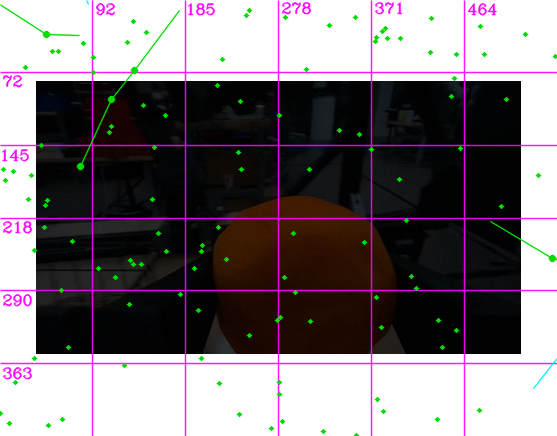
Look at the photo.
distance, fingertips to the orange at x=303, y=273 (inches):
1
